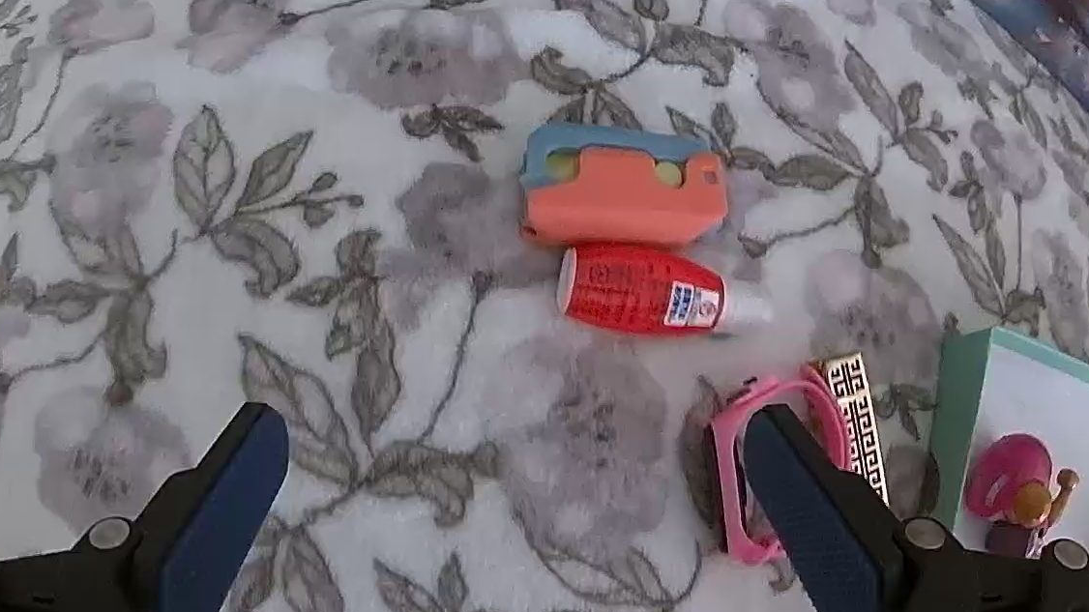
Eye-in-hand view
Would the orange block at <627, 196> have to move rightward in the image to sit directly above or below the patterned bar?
yes
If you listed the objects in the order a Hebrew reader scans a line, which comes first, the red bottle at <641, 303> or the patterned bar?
the patterned bar
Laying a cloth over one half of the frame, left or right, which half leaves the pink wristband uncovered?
left
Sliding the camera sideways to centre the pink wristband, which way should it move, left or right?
right
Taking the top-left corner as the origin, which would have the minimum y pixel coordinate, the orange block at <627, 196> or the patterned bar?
the orange block
